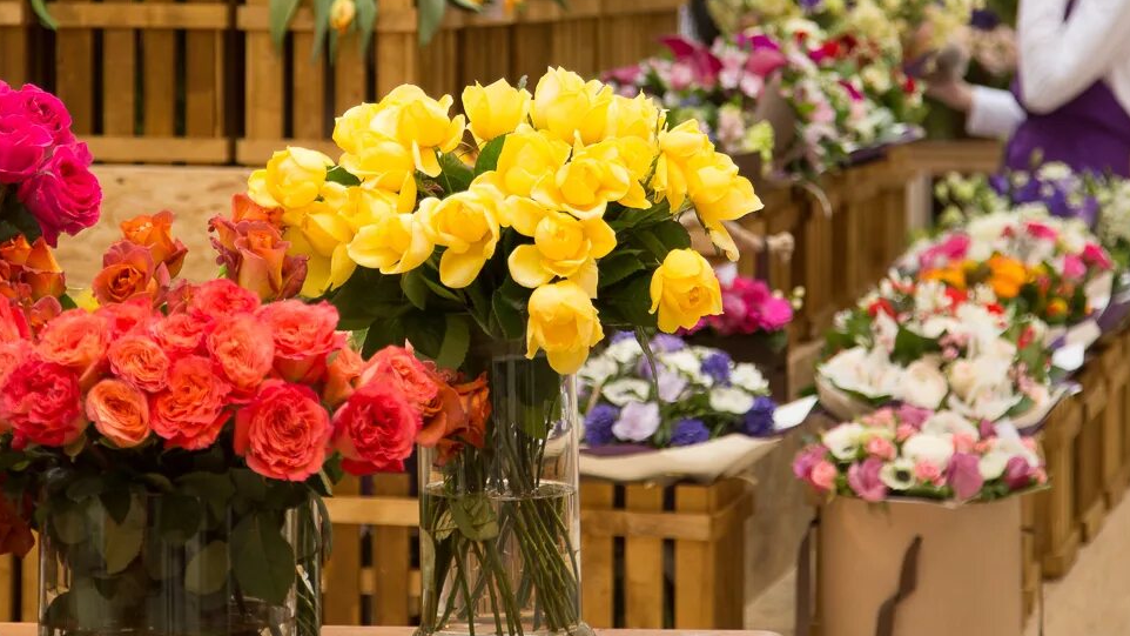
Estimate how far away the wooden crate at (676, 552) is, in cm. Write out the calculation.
Edge pixels: (581, 552), (746, 552)
Real size: about 20.7 cm
Size in pixels = 746 - 581 = 165 px
Focal length: about 2480 px
Depth = focal length * real size / size in pixels = 2480 * 20.7 / 165 = 311.1 cm
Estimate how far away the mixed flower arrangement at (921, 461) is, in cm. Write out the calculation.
Edge pixels: (794, 459), (1043, 464)
Real size: about 31.0 cm
Size in pixels = sqrt((1043 - 794)^2 + (464 - 459)^2) = 249 px
Depth = focal length * real size / size in pixels = 2480 * 31.0 / 249 = 308.8 cm
